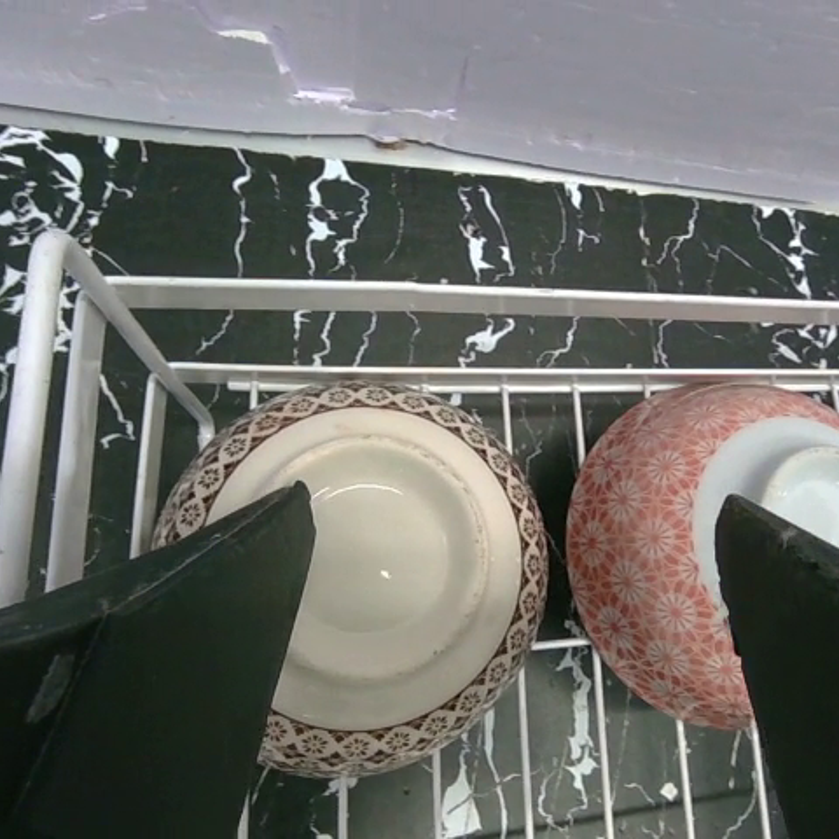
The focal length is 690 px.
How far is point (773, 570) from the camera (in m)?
0.11
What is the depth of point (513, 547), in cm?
16.6
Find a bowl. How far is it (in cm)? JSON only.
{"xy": [423, 595], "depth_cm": 14.9}
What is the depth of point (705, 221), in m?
0.33
